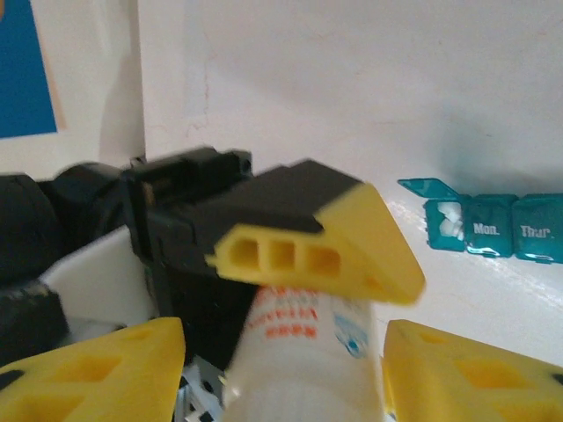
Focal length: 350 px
Tell me the coordinates of the white bottle in the camera's frame of reference, where the axes are x right, y down, z forward, in cm.
[0.5, 3.7, 8.1]
